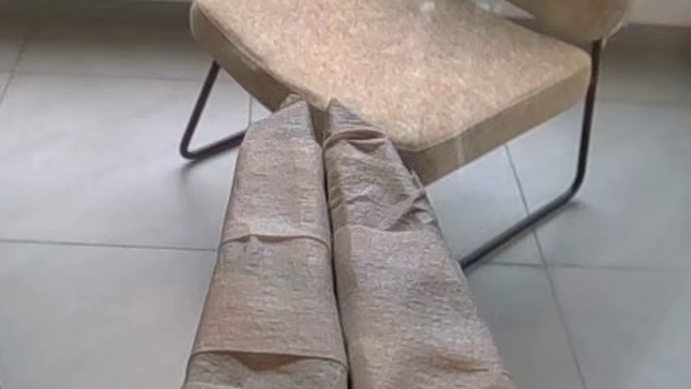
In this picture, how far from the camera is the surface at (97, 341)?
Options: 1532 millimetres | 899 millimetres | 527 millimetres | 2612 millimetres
1532 millimetres
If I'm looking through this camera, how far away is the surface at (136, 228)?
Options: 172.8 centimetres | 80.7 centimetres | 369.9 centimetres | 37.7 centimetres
172.8 centimetres
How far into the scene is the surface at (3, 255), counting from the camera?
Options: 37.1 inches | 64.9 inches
64.9 inches
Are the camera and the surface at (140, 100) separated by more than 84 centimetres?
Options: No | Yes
Yes
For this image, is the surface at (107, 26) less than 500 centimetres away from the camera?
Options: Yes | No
Yes
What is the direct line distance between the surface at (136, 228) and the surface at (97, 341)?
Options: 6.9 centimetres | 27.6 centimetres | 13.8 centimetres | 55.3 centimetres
27.6 centimetres
